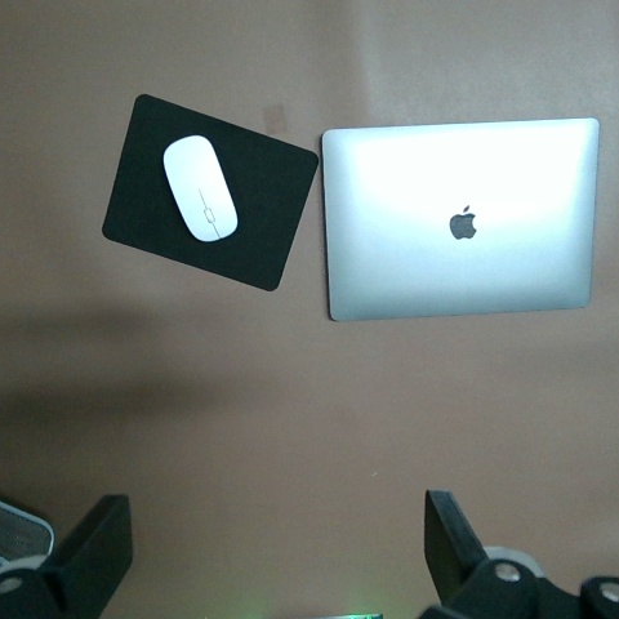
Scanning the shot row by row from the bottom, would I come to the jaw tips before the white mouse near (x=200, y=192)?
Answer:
yes
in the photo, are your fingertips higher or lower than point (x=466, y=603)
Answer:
higher
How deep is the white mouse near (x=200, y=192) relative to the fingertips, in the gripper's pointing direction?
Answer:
about 38.0 cm
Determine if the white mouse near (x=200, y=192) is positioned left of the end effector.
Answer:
yes
